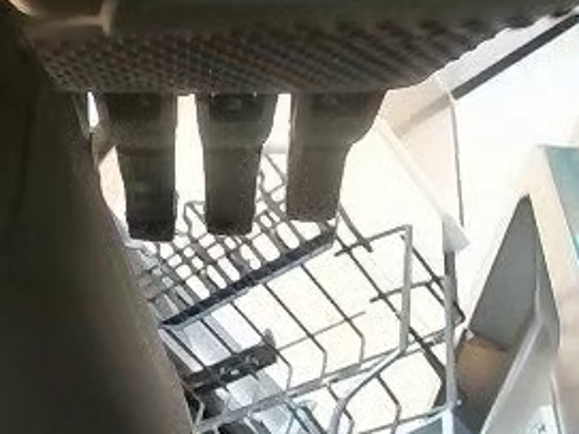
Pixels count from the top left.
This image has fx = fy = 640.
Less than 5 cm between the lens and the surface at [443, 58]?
no
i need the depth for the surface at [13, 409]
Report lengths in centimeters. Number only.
5.4
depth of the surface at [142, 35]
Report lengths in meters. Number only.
0.062
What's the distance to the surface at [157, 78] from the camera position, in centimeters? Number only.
7.9
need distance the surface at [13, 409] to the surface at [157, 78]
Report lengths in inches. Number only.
1.7
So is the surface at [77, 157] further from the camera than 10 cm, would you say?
no
